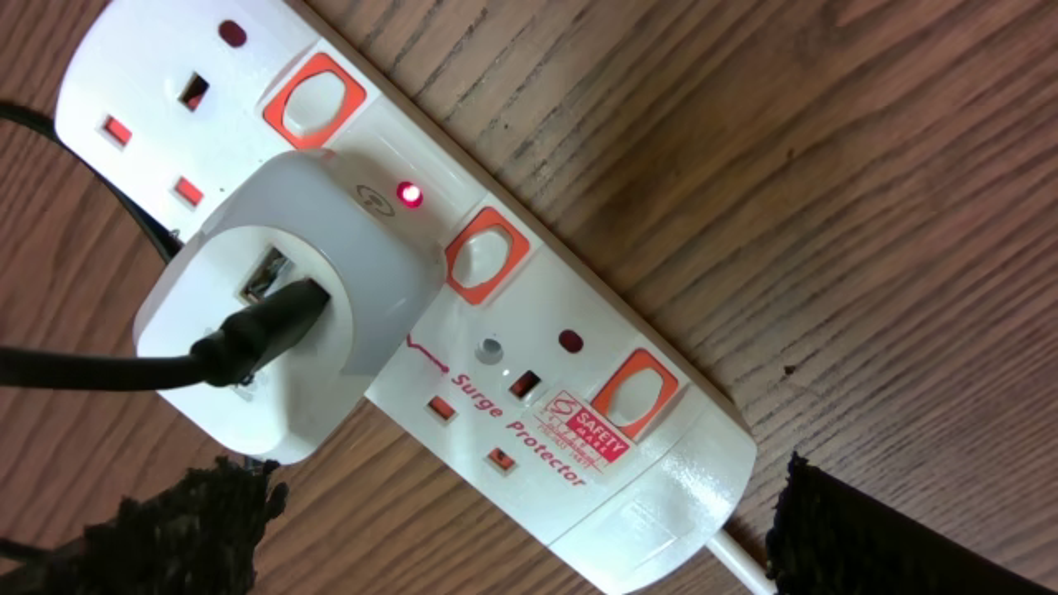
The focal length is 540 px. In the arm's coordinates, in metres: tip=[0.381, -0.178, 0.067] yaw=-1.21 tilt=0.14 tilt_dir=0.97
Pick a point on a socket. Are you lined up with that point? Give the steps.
Socket: pixel (546, 380)
Spot straight below the gripper: (539, 375)
Gap right in the image ≈ 0.002 m
Gap up in the image ≈ -0.002 m
Image right, in the arm's axes = (cos(yaw), sin(yaw)) = (cos(-1.21), sin(-1.21)) = (0.353, -0.936)
Image up, in the arm's axes = (-sin(yaw), cos(yaw)) = (0.936, 0.353)
Move = gap right × image right + gap up × image up = 0.002 × (0.353, -0.936) + (-0.002) × (0.936, 0.353) = (-0.001, -0.003) m
Target = tip + move = (0.381, -0.178) + (-0.001, -0.003) = (0.380, -0.181) m
Distance to move = √((-0.001)² + (-0.003)²) = 0.003 m
Lined up (within 0.02 m)? 0.003 < 0.02, so yes
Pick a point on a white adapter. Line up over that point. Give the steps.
White adapter: pixel (356, 240)
Spot straight below the gripper: (539, 375)
Gap right in the image ≈ -0.034 m
Gap up in the image ≈ 0.042 m
Image right, in the arm's axes = (cos(yaw), sin(yaw)) = (cos(-1.21), sin(-1.21)) = (0.353, -0.936)
Image up, in the arm's axes = (-sin(yaw), cos(yaw)) = (0.936, 0.353)
Move = gap right × image right + gap up × image up = -0.034 × (0.353, -0.936) + 0.042 × (0.936, 0.353) = (0.027, 0.047) m
Target = tip + move = (0.381, -0.178) + (0.027, 0.047) = (0.408, -0.131) m
Distance to move = √(0.027² + 0.047²) = 0.054 m
Lined up before the move (within 0.02 m)? 0.054 ≥ 0.02, so no
